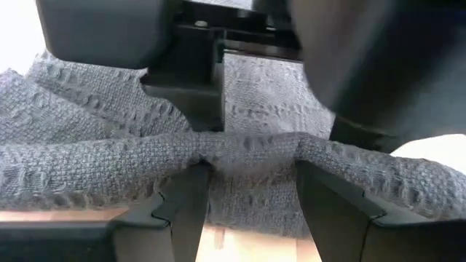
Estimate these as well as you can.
- In the wrist cam view, is the folded ridge at 247,149 up or down from where the gripper points, and by how much, in centimetres? Reply in plain English.
- According to the wrist camera, the folded ridge at 247,149 sits relative to the claw's center line at 1 centimetre up.
- Find the depth of the folded ridge at 247,149. Report lengths in centimetres. Reply in plain English.
- Looking through the camera, the folded ridge at 247,149 is about 11 centimetres away.
